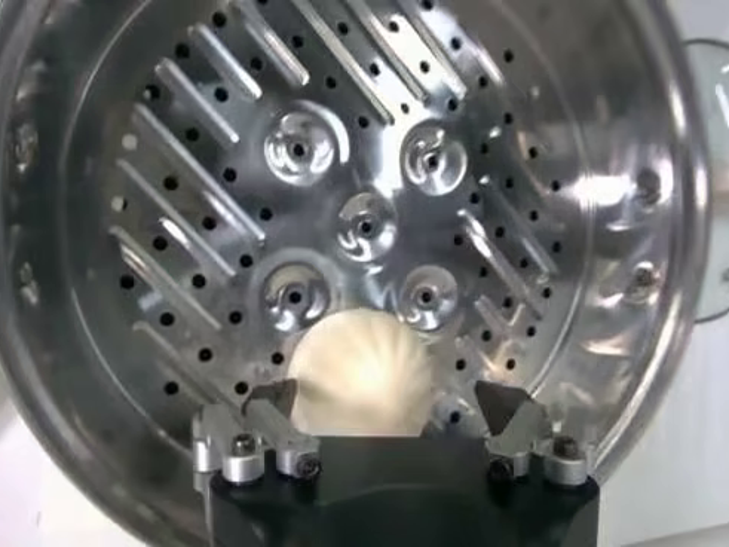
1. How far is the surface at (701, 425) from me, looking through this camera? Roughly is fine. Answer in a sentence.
It's roughly 56cm from the lens.
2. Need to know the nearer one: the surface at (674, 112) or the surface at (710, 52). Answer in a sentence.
The closer one is the surface at (674, 112).
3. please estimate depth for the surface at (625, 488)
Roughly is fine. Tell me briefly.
Close to 53cm.
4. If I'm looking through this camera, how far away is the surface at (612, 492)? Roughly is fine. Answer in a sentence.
That's 53cm.
